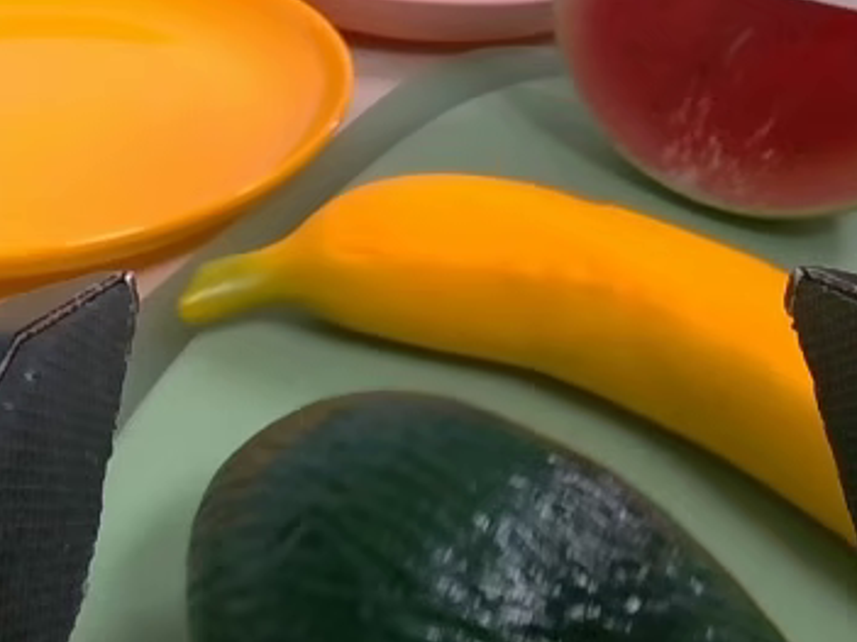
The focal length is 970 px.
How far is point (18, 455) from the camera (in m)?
0.072
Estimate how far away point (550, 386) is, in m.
0.199
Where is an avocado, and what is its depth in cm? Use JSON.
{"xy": [513, 616], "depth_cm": 10.3}
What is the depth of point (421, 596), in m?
0.104
